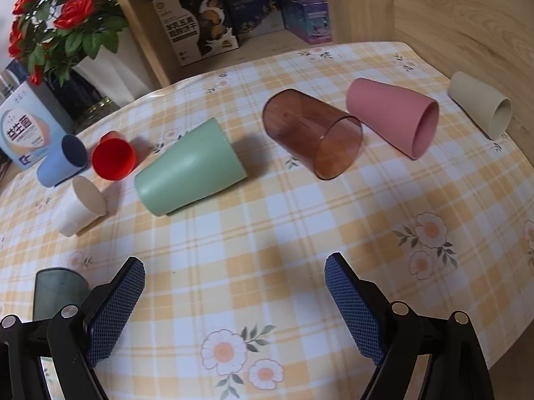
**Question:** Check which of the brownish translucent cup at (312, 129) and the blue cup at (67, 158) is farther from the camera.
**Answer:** The blue cup

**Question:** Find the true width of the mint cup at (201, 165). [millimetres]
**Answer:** About 60 mm

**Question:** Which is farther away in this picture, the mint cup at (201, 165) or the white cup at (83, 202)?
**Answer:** The white cup

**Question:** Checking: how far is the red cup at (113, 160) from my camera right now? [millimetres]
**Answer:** About 337 mm

